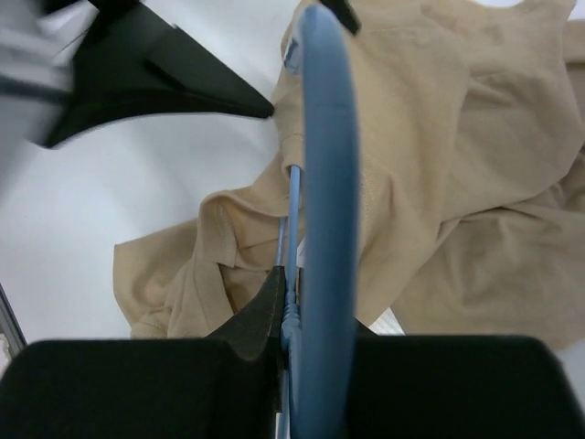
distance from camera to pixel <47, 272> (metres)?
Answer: ~0.295m
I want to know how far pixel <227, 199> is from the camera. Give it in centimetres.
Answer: ~23.2cm
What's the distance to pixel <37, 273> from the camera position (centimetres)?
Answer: ~29.6cm
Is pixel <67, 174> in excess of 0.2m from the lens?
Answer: yes
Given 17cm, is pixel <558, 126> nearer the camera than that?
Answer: no
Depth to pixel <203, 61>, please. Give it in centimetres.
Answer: ~17.0cm
